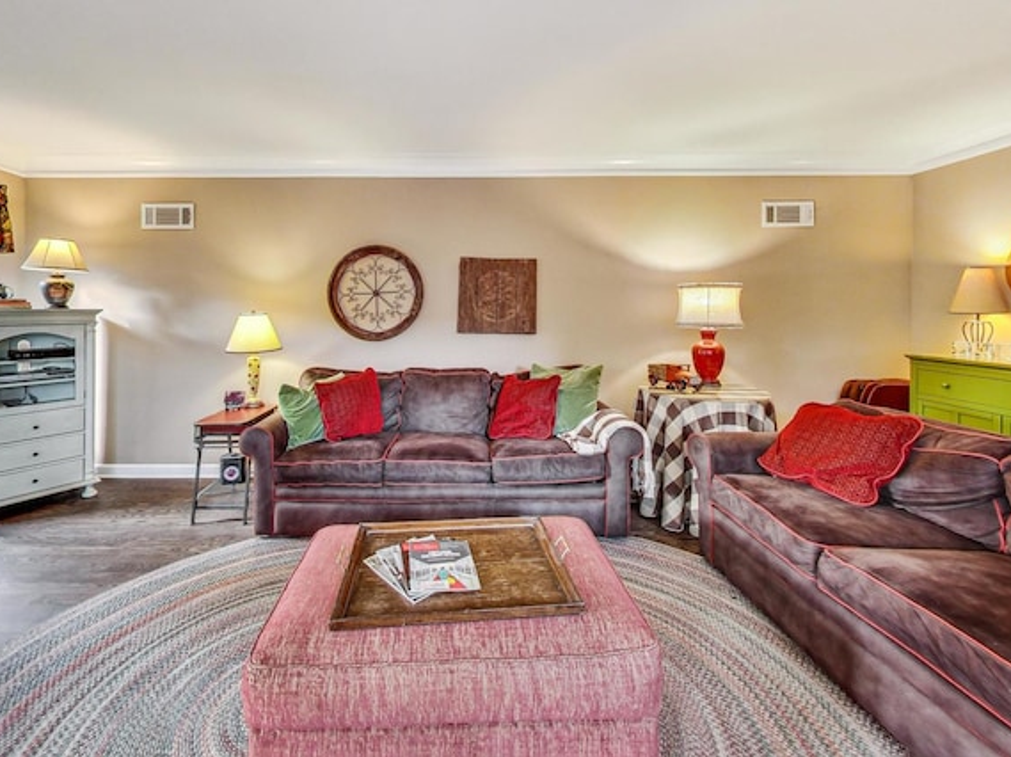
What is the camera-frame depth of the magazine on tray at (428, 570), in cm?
168.6
